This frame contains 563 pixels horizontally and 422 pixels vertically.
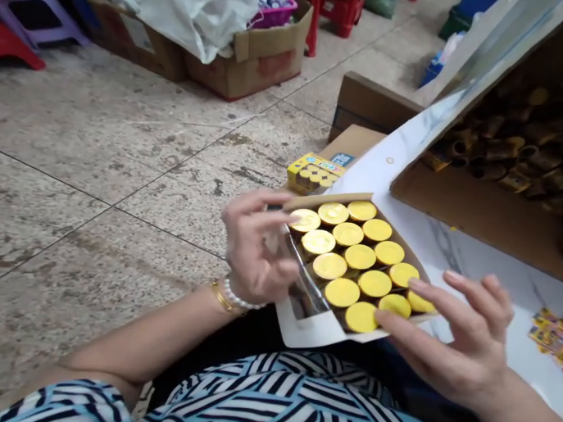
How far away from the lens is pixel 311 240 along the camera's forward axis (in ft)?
0.813

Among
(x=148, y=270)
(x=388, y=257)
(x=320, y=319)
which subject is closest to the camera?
(x=320, y=319)

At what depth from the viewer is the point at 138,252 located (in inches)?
40.96

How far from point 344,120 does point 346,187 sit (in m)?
0.863

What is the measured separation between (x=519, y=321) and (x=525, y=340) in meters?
0.031

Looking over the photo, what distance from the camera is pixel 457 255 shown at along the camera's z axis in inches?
13.44

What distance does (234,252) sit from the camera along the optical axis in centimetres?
22.9

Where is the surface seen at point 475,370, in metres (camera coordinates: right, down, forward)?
(0.132, 0.145, 0.146)

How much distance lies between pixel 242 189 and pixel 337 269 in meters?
0.965

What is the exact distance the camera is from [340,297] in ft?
0.710

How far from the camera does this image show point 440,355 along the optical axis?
0.154 meters

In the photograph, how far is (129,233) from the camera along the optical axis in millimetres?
1079

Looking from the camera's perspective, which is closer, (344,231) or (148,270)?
(344,231)

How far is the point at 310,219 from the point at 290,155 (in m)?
1.087

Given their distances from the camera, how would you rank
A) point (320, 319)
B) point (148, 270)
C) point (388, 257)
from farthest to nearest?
point (148, 270)
point (388, 257)
point (320, 319)

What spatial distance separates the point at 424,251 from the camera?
1.130 feet

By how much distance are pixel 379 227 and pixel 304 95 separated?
1500 millimetres

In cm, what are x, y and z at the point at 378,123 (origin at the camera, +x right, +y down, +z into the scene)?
(37.8, -44.1, 102.5)

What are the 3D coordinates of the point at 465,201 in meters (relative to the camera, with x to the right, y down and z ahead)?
(0.313, -0.023, 0.407)

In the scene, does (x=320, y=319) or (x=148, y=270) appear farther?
(x=148, y=270)

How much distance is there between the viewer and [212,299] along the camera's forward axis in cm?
27.8

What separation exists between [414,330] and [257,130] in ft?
4.416
